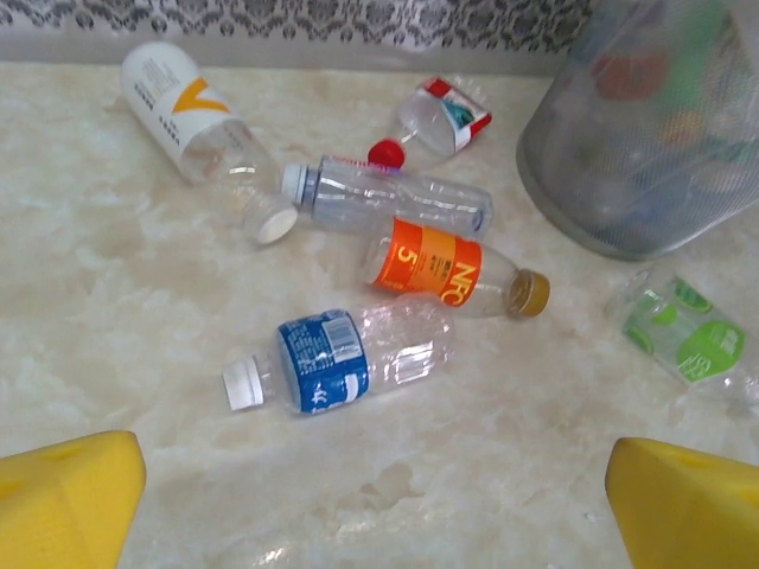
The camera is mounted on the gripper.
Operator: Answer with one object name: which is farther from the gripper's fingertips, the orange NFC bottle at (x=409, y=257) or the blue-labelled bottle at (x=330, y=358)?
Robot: orange NFC bottle
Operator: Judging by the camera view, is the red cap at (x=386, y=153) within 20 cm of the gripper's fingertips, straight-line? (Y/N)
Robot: N
